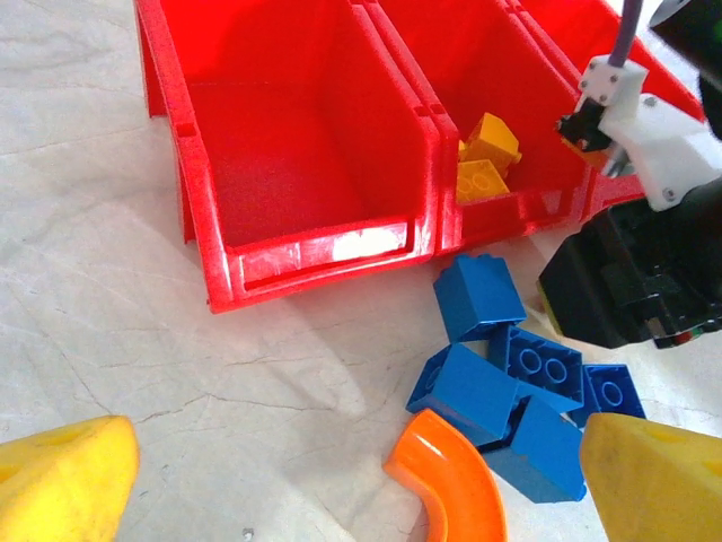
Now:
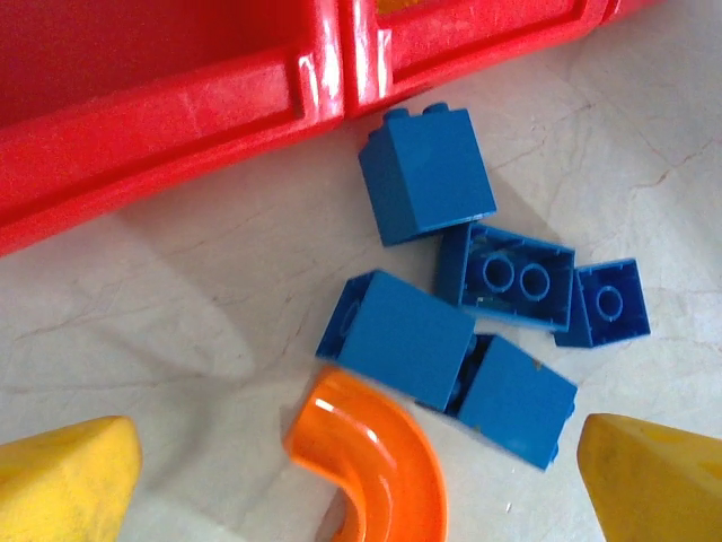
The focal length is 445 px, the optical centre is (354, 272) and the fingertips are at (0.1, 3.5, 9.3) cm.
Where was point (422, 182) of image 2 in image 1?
[479, 294]
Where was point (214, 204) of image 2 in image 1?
[346, 302]
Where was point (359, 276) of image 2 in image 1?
[437, 353]
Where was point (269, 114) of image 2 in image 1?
[394, 248]
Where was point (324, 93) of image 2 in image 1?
[424, 239]
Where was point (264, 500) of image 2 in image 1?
[368, 510]
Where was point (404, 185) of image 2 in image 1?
[468, 295]
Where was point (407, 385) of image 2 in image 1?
[476, 417]
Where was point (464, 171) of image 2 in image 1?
[505, 291]
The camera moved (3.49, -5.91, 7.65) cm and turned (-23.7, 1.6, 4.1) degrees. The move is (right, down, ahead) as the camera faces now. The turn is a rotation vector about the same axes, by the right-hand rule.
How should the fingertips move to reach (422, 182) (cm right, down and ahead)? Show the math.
Match in image 1: (479, 294)
Lens distortion: small
With the camera's turn undone = (479, 294) rotated by (23.7, -1.6, -4.1) degrees = (469, 94)
Shift in y = 94 − 182 = -88 px
Pixels from centre = 94 − 272 = -178 px
Depth = (focal length × move down − pixels from centre × move ahead) / shift = (445 × (-5.91) − (-178) × 7.65) / (-88) = (-2629.95 − (-1361.7)) / (-88) = -1268.25 / (-88) = 14.4 cm
Right of the camera = (x − centre x) × depth / focal length = (422 − 354) × 14.4 / 445 = 2.2 cm
Down from the camera = (y − centre y) × depth / focal length = (182 − 272) × 14.4 / 445 = -2.9 cm
Offset = (right, down, depth) − fingertips = (2.2, -2.9, 14.4) − (0.1, 3.5, 9.3) = (2.1, -6.4, 5.1) cm
Between the fingers? no
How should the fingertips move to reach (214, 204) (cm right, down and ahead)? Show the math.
Match in image 1: (346, 302)
Lens distortion: small
With the camera's turn undone = (346, 302) rotated by (23.7, -1.6, -4.1) degrees = (328, 113)
Shift in x = 328 − 214 = 114 px
Pixels from centre = 328 − 354 = -26 px
Depth = (focal length × move right − pixels from centre × move ahead) / shift = (445 × 3.49 − (-26) × 7.65) / 114 = (1553.05 − (-198.9)) / 114 = 1751.95 / 114 = 15.4 cm
Right of the camera = (x − centre x) × depth / focal length = (214 − 354) × 15.4 / 445 = -4.8 cm
Down from the camera = (y − centre y) × depth / focal length = (204 − 272) × 15.4 / 445 = -2.4 cm
Offset = (right, down, depth) − fingertips = (-4.8, -2.4, 15.4) − (0.1, 3.5, 9.3) = (-4.9, -5.9, 6.1) cm
Between the fingers? no
